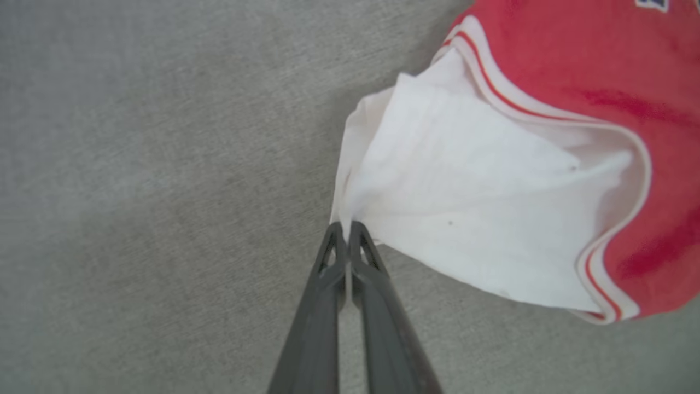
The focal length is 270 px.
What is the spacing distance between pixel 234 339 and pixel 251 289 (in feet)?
0.100

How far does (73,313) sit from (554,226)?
29.1cm

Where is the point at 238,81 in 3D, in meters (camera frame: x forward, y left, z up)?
(0.163, 0.067, 0.066)

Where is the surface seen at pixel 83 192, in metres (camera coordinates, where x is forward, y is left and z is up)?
(0.166, 0.170, -0.002)

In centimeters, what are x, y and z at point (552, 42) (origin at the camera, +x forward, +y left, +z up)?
(14.1, -11.1, 8.0)

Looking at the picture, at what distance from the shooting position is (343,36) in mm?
162

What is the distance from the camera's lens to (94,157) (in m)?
0.167

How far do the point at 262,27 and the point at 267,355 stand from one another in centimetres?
19.5

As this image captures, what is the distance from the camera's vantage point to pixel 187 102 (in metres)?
0.164

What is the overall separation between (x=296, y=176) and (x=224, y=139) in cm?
5.0

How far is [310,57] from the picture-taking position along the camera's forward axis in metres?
0.162

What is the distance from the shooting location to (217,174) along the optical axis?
0.521ft

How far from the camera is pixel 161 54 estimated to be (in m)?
0.167

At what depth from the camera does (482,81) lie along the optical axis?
0.424ft

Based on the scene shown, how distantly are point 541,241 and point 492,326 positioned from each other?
5.3cm

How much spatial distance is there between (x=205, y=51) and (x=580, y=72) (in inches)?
8.58

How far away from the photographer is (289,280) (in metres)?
0.151

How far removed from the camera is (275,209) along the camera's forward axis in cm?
15.4
